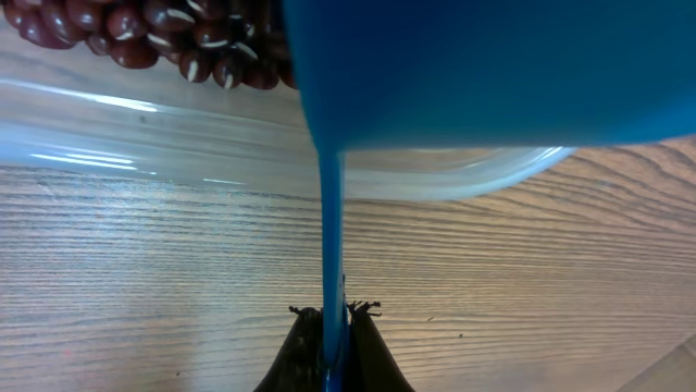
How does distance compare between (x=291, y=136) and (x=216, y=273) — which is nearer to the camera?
(x=291, y=136)

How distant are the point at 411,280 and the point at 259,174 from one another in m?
0.119

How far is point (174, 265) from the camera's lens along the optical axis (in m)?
0.170

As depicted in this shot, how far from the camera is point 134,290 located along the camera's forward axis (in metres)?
0.175

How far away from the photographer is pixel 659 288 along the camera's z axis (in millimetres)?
295

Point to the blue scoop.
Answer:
[489,65]

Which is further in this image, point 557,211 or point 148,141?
point 557,211

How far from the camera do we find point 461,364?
0.997 ft

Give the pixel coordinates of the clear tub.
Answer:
[219, 154]

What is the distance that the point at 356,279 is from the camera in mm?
204

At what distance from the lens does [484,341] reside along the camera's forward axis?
286 millimetres

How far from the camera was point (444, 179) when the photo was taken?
0.559ft

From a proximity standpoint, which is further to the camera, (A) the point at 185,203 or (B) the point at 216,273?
(B) the point at 216,273

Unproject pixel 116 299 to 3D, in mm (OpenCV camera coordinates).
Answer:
(-115, 53, 176)

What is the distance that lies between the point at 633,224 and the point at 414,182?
0.560 feet

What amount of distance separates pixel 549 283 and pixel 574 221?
2.41 inches

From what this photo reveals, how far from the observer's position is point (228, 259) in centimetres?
17.5

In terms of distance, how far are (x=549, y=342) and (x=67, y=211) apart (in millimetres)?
367

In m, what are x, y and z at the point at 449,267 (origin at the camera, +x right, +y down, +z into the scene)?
(0.064, 0.044, 0.216)
